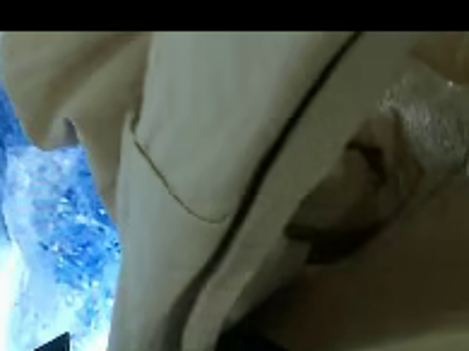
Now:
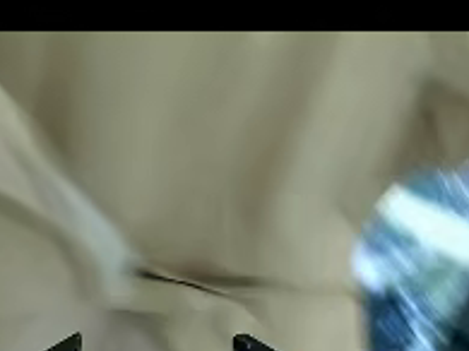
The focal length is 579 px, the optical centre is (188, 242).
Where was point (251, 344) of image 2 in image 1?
on the gripper
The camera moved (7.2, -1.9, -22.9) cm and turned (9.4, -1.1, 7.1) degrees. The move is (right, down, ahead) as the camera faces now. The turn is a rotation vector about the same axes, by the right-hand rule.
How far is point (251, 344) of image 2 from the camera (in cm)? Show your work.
Match in image 1: it moves with the camera, so can't triangulate
Estimated depth ≈ 15.2 cm
